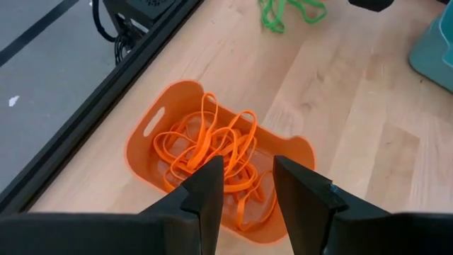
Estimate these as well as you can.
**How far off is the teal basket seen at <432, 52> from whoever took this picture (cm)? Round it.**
about 30cm

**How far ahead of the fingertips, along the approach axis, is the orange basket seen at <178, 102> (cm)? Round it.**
about 13cm

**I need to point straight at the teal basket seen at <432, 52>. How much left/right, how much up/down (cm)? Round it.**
26cm to the right; 5cm up

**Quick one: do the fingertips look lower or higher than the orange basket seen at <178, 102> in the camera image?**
lower

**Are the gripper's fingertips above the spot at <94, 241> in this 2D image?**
yes

